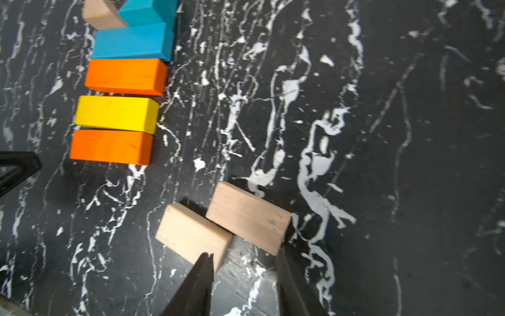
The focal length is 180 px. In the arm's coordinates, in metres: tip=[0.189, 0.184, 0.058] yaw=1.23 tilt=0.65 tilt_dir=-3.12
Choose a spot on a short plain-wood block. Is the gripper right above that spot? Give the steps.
Short plain-wood block: pixel (251, 217)
Going straight down, the gripper lands at: (258, 242)
Gap right in the picture: about -0.005 m
Gap up in the picture: about 0.016 m
Picture right, in the arm's axes = (cos(yaw), sin(yaw)) = (cos(1.23), sin(1.23)) = (0.334, 0.942)
Picture up, in the arm's axes = (-sin(yaw), cos(yaw)) = (-0.942, 0.334)
Move = gap right * picture right + gap up * picture up = -0.005 * (0.334, 0.942) + 0.016 * (-0.942, 0.334) = (-0.017, 0.001) m
New position = tip + move = (0.189, 0.184) + (-0.017, 0.001) = (0.172, 0.185) m
Distance to move = sqrt((-0.017)^2 + 0.001^2) = 0.017 m
Lined up (within 0.02 m)? 0.017 < 0.02, so yes
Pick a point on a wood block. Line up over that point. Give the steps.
Wood block: pixel (190, 234)
Going straight down, the gripper lands at: (258, 242)
Gap right in the picture: about -0.054 m
Gap up in the picture: about 0.002 m
Picture right, in the arm's axes = (cos(yaw), sin(yaw)) = (cos(1.23), sin(1.23)) = (0.334, 0.942)
Picture up, in the arm's axes = (-sin(yaw), cos(yaw)) = (-0.942, 0.334)
Move = gap right * picture right + gap up * picture up = -0.054 * (0.334, 0.942) + 0.002 * (-0.942, 0.334) = (-0.020, -0.050) m
New position = tip + move = (0.189, 0.184) + (-0.020, -0.050) = (0.169, 0.134) m
Distance to move = sqrt((-0.020)^2 + (-0.050)^2) = 0.054 m
Lined up before the move (within 0.02 m)? 0.054 >= 0.02, so no
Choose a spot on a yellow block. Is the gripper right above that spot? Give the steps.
Yellow block: pixel (125, 113)
Going straight down, the gripper lands at: (258, 242)
Gap right in the picture: about -0.128 m
Gap up in the picture: about 0.101 m
Picture right, in the arm's axes = (cos(yaw), sin(yaw)) = (cos(1.23), sin(1.23)) = (0.334, 0.942)
Picture up, in the arm's axes = (-sin(yaw), cos(yaw)) = (-0.942, 0.334)
Move = gap right * picture right + gap up * picture up = -0.128 * (0.334, 0.942) + 0.101 * (-0.942, 0.334) = (-0.138, -0.087) m
New position = tip + move = (0.189, 0.184) + (-0.138, -0.087) = (0.051, 0.097) m
Distance to move = sqrt((-0.138)^2 + (-0.087)^2) = 0.163 m
Lined up (within 0.02 m)? 0.163 >= 0.02, so no
